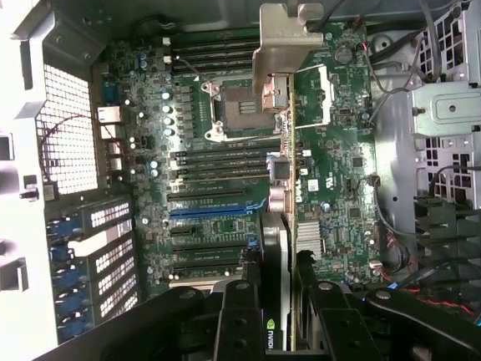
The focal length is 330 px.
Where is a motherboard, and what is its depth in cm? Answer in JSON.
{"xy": [205, 149], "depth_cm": 37.7}
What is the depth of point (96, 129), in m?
0.348
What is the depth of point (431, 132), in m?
0.299
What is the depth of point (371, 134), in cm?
37.8
